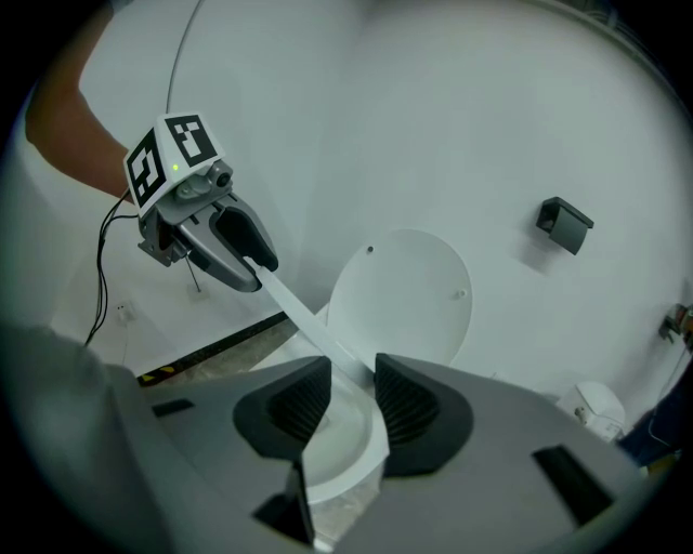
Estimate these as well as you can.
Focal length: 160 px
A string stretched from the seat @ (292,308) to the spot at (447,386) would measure 0.12 metres.
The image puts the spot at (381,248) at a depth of 0.43 metres.
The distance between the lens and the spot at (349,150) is 0.68 metres.
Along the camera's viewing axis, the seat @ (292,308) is 0.14 metres out.
